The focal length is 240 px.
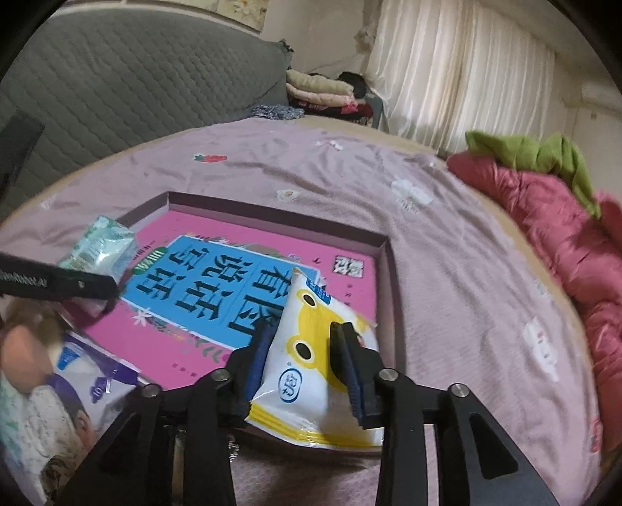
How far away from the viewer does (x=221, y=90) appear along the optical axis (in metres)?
0.836

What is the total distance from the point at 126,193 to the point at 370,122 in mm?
2389

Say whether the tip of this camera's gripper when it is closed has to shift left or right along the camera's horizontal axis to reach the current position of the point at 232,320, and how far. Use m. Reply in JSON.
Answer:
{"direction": "left", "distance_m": 0.058}

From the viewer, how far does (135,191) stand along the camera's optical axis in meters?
0.321

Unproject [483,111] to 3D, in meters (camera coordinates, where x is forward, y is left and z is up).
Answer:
(1.659, -1.920, 1.687)

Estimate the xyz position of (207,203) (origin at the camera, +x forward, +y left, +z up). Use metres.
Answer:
(0.287, 0.130, 0.083)

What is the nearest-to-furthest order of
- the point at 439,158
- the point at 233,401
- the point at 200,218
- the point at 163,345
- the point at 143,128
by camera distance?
the point at 233,401 < the point at 163,345 < the point at 200,218 < the point at 143,128 < the point at 439,158

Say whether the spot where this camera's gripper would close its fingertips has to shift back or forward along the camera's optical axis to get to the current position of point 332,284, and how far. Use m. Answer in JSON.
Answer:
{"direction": "forward", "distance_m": 0.098}

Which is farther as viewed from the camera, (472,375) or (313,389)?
(472,375)

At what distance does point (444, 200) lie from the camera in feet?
1.497

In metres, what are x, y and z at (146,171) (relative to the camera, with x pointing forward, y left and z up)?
(0.383, 0.329, 0.196)

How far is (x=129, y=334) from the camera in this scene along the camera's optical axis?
0.465 ft

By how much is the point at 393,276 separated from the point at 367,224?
0.426 ft

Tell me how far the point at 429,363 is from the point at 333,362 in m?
0.110

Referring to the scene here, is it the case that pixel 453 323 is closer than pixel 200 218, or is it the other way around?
pixel 453 323

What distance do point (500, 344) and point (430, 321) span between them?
93 mm

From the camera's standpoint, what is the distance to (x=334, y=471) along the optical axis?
9.9 cm

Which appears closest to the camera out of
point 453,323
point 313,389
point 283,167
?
point 313,389

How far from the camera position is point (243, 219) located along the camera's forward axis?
28.8cm

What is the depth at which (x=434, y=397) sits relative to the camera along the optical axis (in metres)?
0.068

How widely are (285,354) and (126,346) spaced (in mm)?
131

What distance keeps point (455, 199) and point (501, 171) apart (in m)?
0.437

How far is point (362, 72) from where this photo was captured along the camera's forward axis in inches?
75.71

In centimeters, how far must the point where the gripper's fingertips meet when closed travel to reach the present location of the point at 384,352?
6.4

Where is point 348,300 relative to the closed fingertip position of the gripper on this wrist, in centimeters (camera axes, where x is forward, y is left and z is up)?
(8.2, -3.6, 0.6)

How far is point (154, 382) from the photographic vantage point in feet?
0.395

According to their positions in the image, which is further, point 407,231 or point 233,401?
point 407,231
